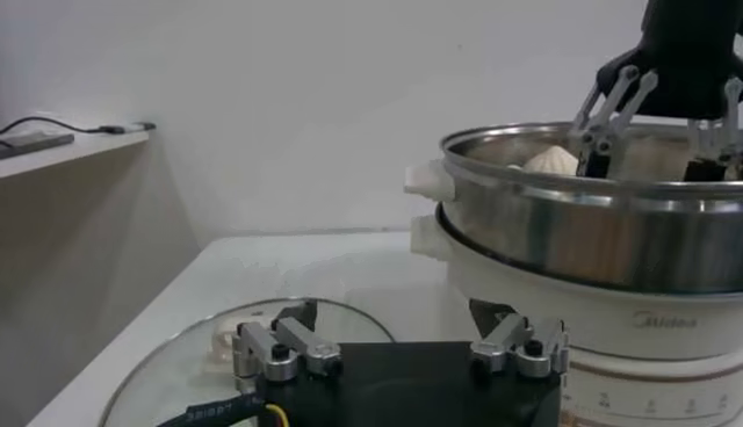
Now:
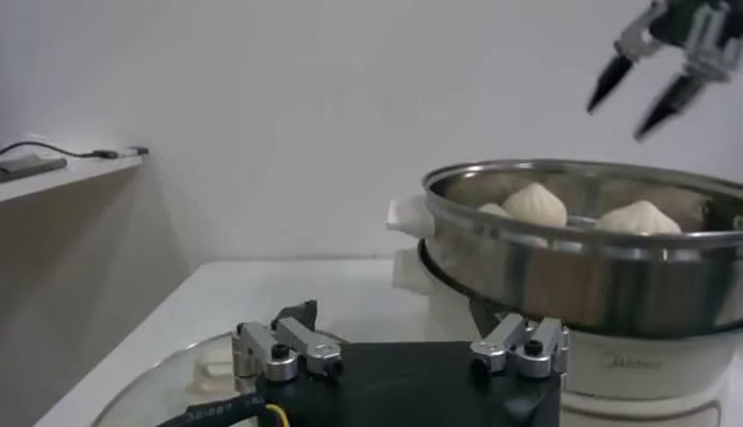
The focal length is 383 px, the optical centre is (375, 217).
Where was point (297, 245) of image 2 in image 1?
[308, 218]
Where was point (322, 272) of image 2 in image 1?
[334, 244]
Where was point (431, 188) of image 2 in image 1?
[450, 149]
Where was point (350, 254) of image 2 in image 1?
[361, 227]
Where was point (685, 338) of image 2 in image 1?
[723, 294]
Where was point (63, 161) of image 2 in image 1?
[70, 137]
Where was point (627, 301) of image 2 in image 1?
[661, 256]
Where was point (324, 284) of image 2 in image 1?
[337, 257]
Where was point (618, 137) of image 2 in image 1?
hidden
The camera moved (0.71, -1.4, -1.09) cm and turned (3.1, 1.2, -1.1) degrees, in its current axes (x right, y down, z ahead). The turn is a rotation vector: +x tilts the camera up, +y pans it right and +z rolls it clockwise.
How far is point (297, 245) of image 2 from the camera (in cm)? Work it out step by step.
Same point in image 1: (308, 218)
Lens distortion: small
Corrected for the turn = (308, 218) rotated by (-3.1, -1.2, 1.1) degrees = (299, 237)
Parallax in y = 237 - 245 = -8 px, too small to triangulate
Estimated depth ≈ 75.3 cm
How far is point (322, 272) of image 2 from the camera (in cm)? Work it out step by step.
Same point in image 1: (334, 244)
Lens distortion: small
Corrected for the turn = (334, 244) rotated by (-3.1, -1.2, 1.1) degrees = (325, 264)
Parallax in y = 264 - 272 = -8 px, too small to triangulate
Estimated depth ≈ 69.6 cm
